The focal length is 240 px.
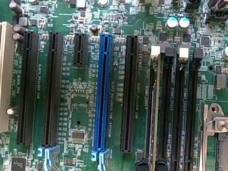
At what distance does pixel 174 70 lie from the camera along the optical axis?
0.619ft

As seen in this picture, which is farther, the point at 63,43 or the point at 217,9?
the point at 63,43

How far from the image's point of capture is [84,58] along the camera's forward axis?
0.640 feet

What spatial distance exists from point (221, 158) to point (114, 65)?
11.2 cm

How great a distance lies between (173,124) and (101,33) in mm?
93

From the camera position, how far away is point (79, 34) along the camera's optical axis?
0.19 metres

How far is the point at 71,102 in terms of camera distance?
0.20 m

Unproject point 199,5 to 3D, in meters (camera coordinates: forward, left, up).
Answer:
(0.189, -0.067, 0.063)

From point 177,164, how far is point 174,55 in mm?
83

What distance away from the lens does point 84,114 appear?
0.20m

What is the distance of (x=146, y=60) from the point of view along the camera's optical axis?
0.640 feet

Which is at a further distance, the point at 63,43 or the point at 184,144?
the point at 63,43

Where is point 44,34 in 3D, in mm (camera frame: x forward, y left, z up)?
(207, 57, 42)

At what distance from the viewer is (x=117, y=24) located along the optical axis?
0.20 meters

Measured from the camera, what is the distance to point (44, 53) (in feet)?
0.67

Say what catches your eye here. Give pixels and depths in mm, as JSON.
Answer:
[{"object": "ram", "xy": [154, 130], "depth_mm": 180}, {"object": "green main board", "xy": [73, 110], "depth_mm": 199}]

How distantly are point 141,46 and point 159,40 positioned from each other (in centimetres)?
1.5
